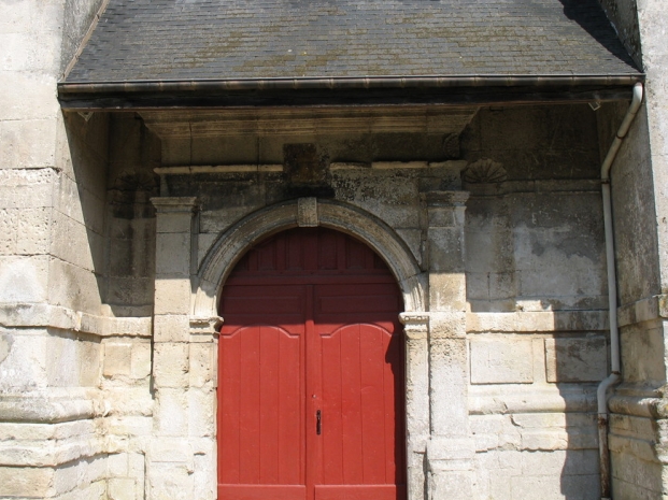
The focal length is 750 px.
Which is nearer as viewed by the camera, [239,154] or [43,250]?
[43,250]

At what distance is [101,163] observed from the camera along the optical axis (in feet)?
19.7

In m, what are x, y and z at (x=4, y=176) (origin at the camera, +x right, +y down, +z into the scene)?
(-2.27, -0.50, 5.11)

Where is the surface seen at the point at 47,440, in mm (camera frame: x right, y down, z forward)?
(-1831, 1219, 4765)

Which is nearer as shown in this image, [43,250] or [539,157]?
[43,250]

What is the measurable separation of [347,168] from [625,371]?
2.57m

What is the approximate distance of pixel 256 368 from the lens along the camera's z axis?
5936 mm

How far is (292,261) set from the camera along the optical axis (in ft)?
19.9

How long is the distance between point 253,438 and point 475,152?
114 inches

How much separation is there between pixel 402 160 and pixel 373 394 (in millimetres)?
1845

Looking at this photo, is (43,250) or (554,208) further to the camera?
(554,208)

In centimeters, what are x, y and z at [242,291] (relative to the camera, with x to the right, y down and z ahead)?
(-74, 34, 606)

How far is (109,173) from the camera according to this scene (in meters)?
6.14

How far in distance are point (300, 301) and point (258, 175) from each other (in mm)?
1061

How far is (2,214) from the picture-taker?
5.06 m

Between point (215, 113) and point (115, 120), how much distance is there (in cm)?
102

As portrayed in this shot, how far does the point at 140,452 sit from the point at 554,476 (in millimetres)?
3098

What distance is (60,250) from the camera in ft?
17.0

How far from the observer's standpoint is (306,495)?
576cm

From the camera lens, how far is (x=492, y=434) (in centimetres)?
561

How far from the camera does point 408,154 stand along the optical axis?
5933 mm
